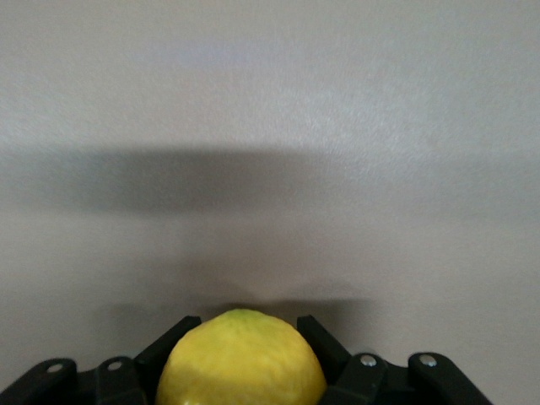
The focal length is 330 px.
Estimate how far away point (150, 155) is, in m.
0.143
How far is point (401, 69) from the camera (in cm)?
13.7
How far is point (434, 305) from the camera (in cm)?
15.1
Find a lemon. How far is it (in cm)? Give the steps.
Position in the image: (245, 358)
Opposite edges: (169, 356), (315, 356)
Apparent size = 315 - 169 = 146 px
True size ~ 5.1 cm
Depth = focal length * true size / apparent size = 330 * 5.1 / 146 = 11.5 cm
